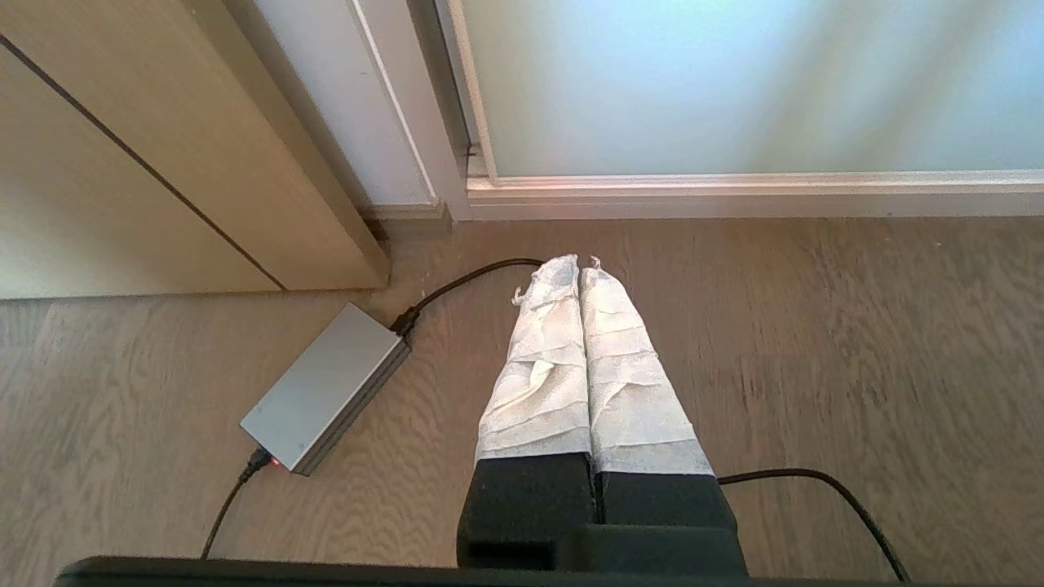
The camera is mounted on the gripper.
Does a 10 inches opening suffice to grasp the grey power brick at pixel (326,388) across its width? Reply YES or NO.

YES

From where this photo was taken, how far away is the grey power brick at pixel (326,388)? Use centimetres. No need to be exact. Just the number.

72

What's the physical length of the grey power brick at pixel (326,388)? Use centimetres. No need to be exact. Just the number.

22

